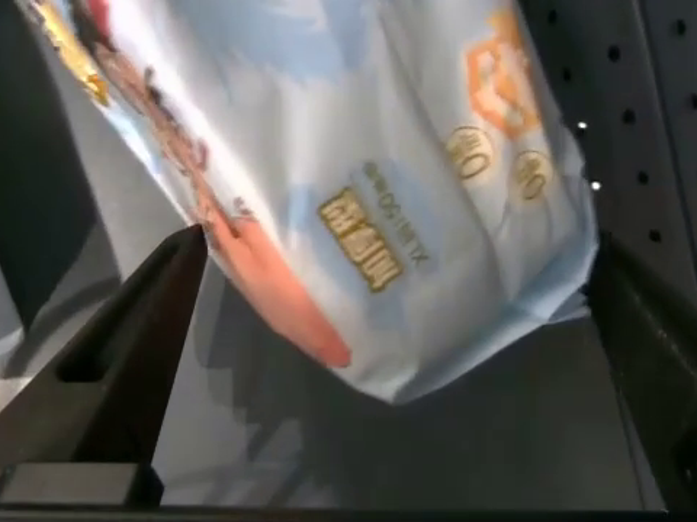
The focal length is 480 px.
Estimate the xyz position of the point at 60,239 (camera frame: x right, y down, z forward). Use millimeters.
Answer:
(-95, -7, 159)

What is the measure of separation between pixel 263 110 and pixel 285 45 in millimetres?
11

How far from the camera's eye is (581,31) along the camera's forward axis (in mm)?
203

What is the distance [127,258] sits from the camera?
0.535 feet

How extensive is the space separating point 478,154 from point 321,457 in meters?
0.146

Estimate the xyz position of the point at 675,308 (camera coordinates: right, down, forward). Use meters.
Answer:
(0.062, 0.009, 0.091)

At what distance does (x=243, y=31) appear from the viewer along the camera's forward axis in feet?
0.259

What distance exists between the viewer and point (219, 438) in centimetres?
17.6

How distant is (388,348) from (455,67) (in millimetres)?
53

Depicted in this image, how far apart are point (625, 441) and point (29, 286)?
0.278 meters

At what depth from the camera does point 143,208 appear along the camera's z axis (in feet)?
0.535

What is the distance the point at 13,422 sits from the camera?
72 millimetres

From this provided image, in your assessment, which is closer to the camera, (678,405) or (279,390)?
(678,405)

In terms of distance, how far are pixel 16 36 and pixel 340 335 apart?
14.5 centimetres

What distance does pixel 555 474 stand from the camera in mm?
237

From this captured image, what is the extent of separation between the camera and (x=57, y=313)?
16.2 cm

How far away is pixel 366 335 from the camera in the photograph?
0.090 m

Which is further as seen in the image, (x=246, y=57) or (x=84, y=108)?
(x=84, y=108)

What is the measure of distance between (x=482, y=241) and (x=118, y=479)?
7.0 centimetres

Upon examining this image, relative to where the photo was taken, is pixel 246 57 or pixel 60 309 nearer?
pixel 246 57

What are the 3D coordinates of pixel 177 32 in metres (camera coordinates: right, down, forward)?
(-0.027, -0.036, 0.077)
